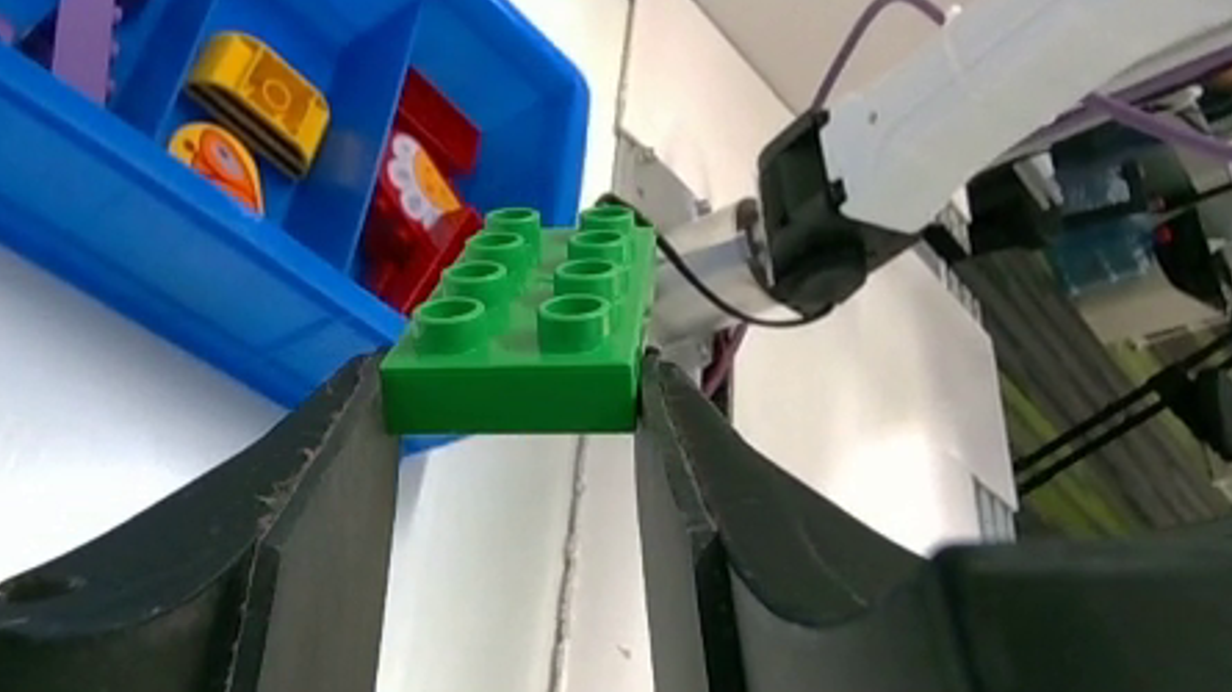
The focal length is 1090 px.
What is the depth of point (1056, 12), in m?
0.43
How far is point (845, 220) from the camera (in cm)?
53.5
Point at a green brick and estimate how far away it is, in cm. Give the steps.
Position in the image: (527, 344)
Edge pixels: (413, 321), (643, 321)
Apparent size = 643 - 413 = 230 px
True size ≈ 3.0 cm
Depth = focal length · true size / apparent size = 1090 · 3.0 / 230 = 14.2 cm
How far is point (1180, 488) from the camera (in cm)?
447.9
